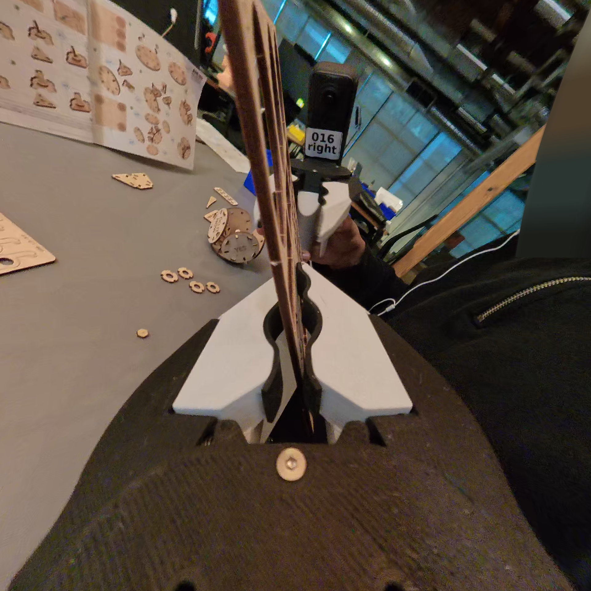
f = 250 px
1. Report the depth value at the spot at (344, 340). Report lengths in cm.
Roughly 8.6 cm from the viewpoint.
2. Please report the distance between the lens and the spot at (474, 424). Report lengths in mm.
The camera is 61 mm from the spot at (474, 424).
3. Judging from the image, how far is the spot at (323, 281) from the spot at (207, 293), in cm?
Looks like 21.9 cm.
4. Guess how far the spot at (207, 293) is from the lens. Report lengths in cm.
It's about 30.1 cm away.
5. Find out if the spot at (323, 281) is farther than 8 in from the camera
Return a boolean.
False
